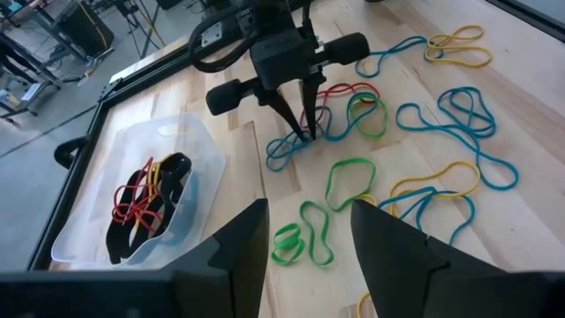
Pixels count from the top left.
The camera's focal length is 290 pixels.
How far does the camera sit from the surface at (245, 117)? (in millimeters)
Close to 448 mm.
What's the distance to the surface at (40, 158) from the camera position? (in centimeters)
287.6 cm, roughly.
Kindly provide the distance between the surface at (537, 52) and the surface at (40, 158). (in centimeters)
Roughly 377.5 cm in a straight line.
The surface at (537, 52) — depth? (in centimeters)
30.8 cm.
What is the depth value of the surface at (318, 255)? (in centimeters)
Estimated at 27.4 cm.
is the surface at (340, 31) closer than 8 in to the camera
No.
